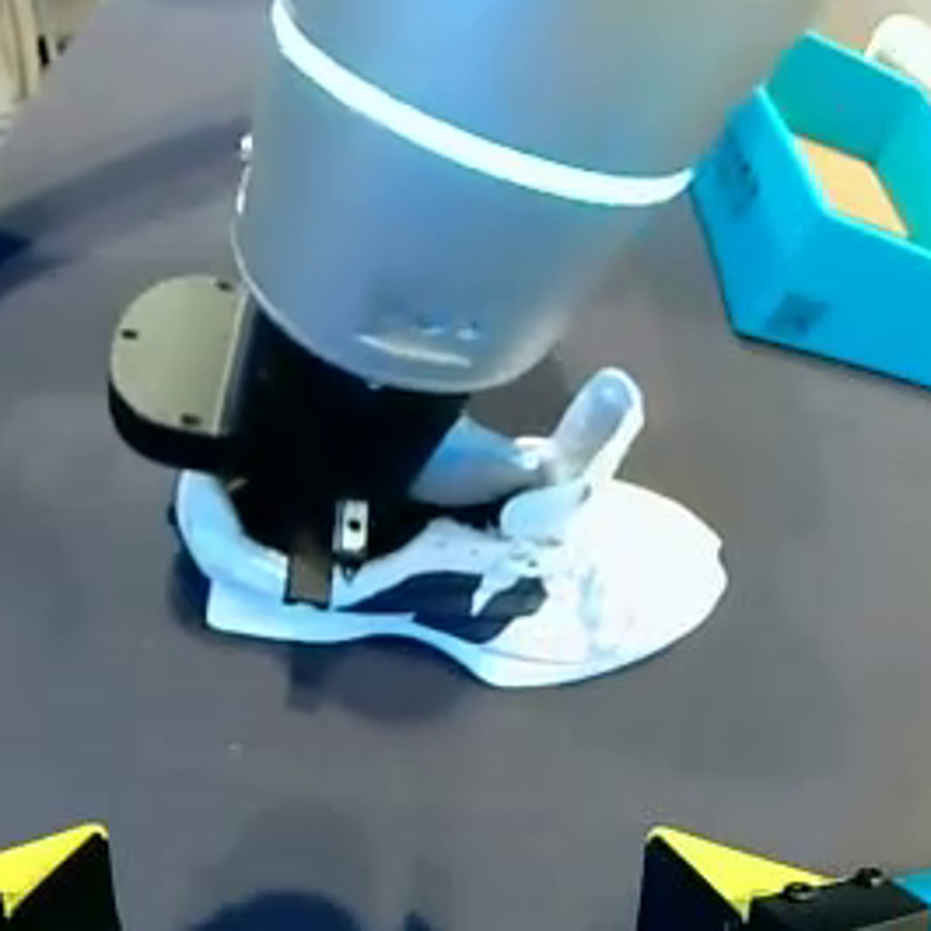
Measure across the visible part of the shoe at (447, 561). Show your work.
True size ~ 26.4 cm
Edges: (206, 619), (680, 507)
Size in pixels = sqrt((680 - 206)**2 + (619 - 507)**2) = 487 px
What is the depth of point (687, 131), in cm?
10.7
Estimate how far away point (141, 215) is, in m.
0.504
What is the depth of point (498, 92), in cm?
10.2
